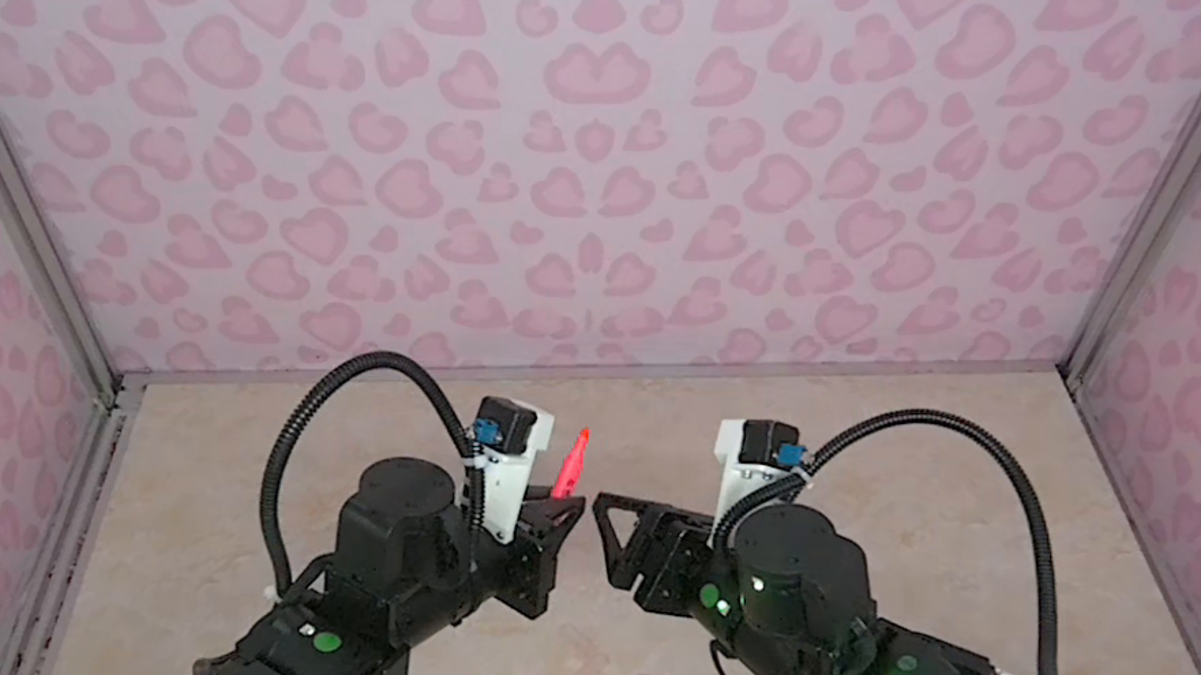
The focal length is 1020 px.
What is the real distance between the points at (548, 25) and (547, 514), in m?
0.504
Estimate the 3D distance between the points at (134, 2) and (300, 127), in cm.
18.0
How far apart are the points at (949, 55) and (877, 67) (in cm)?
6.7
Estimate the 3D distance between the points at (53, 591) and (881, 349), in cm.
98.7
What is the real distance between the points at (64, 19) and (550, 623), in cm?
72.2
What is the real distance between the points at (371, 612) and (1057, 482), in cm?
86.2
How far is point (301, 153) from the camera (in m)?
1.037
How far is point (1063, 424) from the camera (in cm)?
119.7
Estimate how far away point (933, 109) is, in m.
1.012
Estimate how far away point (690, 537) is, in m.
0.663
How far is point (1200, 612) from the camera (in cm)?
106.8
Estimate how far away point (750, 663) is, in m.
0.631
